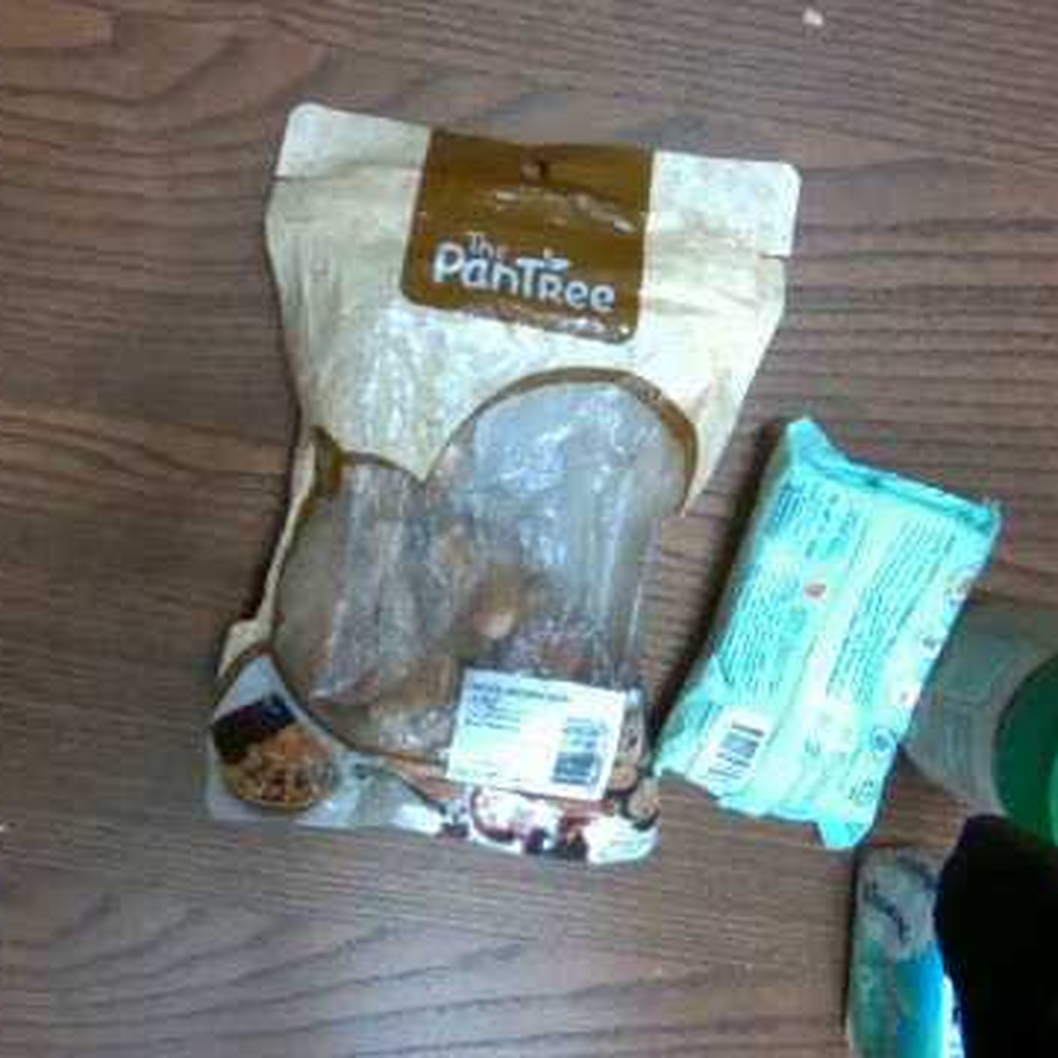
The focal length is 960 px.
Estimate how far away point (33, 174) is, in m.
0.297
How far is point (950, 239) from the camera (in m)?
0.310
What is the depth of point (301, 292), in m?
0.281
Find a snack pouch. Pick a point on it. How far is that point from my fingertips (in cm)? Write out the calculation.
Where the fingertips would meet: pixel (422, 870), depth ≈ 9.5 cm
Snack pouch: pixel (533, 289), depth ≈ 27.8 cm
Forward = object depth − fingertip depth = 27.8 − 9.5 = 18.3 cm
Right of the fingertips ≈ 3.1 cm
Down from the fingertips ≈ -10.4 cm
Distance = √(forward² + right² + down²) = √(18.3² + 3.1² + (-10.4)²) = 21.3 cm
